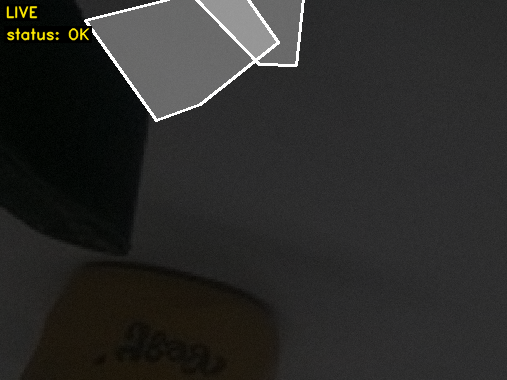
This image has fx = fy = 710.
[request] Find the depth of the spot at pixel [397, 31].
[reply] approximately 17.3 centimeters
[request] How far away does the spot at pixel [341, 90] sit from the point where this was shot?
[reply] approximately 18.9 centimeters
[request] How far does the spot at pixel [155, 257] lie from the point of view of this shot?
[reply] approximately 25.2 centimeters
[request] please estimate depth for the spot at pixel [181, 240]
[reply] approximately 24.4 centimeters
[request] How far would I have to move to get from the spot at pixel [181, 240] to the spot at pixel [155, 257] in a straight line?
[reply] approximately 1.4 centimeters
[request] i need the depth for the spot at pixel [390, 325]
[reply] approximately 26.9 centimeters
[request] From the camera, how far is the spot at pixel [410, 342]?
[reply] approximately 27.6 centimeters
